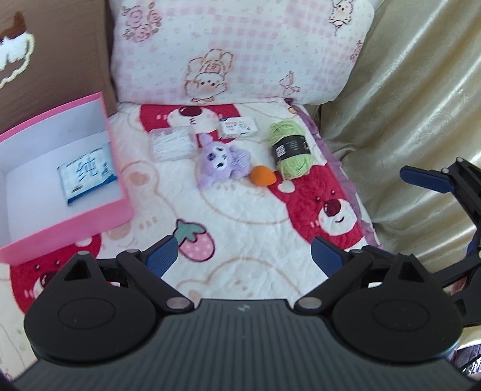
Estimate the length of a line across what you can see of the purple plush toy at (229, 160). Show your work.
Actual span ≈ 9.8 cm
Endpoints: (199, 160), (250, 161)
Span in the image = √((250 − 199)² + (161 − 160)²) = 51 px
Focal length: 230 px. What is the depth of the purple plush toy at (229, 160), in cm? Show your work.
Depth = focal length × actual span / span in the image = 230 × 9.8 / 51 = 44.2 cm
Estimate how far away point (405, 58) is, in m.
0.486
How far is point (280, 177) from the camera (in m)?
0.477
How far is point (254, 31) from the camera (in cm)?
37.5
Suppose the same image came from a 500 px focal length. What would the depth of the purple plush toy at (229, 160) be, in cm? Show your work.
Depth = focal length × actual span / span in the image = 500 × 9.8 / 51 = 96.1 cm
